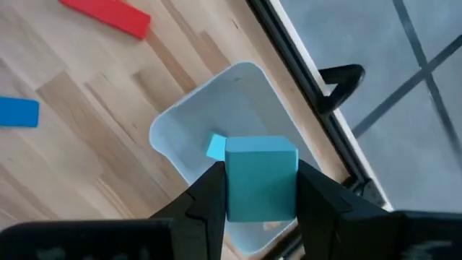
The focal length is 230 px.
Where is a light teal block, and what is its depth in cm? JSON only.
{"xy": [260, 156], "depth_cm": 9.3}
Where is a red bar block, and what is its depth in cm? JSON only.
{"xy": [111, 11], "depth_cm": 26.1}
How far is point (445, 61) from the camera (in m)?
1.659
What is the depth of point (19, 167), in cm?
26.5
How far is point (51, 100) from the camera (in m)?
0.266
